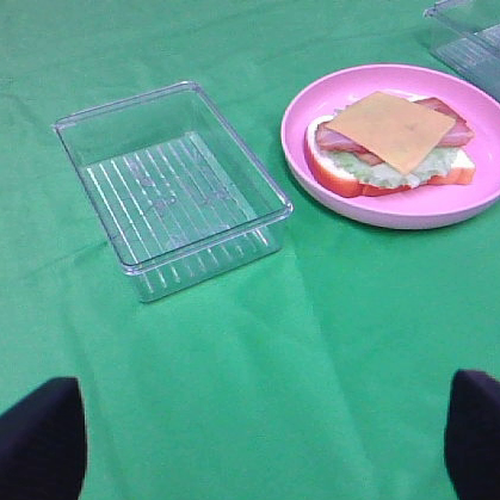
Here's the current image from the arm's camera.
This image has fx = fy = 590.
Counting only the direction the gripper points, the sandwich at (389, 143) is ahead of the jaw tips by 39.8 centimetres.
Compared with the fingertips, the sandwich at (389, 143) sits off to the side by 11.2 centimetres to the right.
